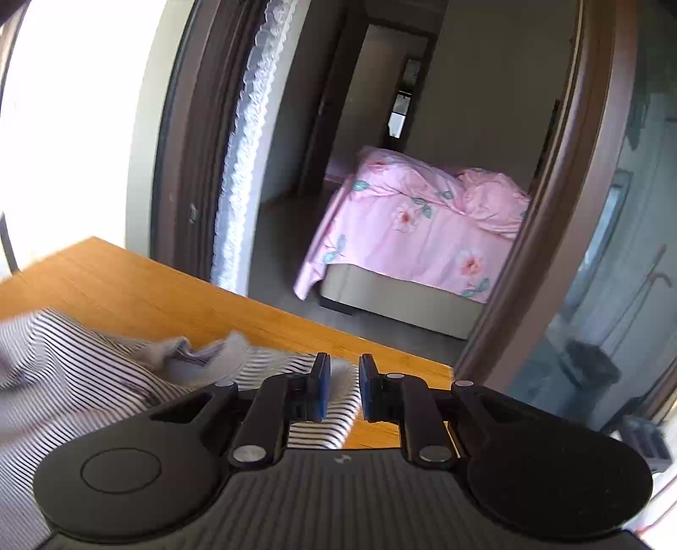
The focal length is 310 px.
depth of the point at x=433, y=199 103.9cm
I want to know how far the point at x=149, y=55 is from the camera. 35.7cm
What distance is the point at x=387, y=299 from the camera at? 124.9cm
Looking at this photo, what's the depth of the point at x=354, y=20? 240.4cm
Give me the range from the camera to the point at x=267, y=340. 32.4cm
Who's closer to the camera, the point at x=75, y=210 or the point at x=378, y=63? the point at x=75, y=210
